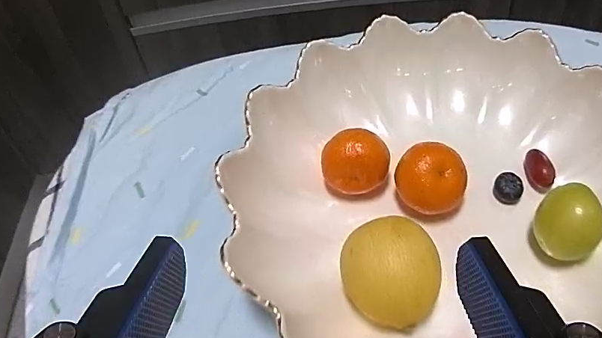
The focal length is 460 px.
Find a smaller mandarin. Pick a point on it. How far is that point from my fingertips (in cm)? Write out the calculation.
Where the fingertips would meet: pixel (319, 244), depth ≈ 13.1 cm
Smaller mandarin: pixel (356, 157), depth ≈ 28.8 cm
Ahead = object depth − fingertip depth = 28.8 − 13.1 = 15.7 cm
Right of the fingertips ≈ 2.3 cm
Down from the fingertips ≈ -1.4 cm
Total distance = √(ahead² + right² + down²) = √(15.7² + 2.3² + (-1.4)²) = 15.9 cm
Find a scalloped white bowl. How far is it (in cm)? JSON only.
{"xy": [469, 90], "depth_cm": 34.0}
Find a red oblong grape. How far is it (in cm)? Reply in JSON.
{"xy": [540, 170], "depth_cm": 29.2}
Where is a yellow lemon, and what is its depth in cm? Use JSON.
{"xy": [390, 265], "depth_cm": 22.2}
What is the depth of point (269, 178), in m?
0.29
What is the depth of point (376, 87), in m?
0.34
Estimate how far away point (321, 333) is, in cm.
21.8
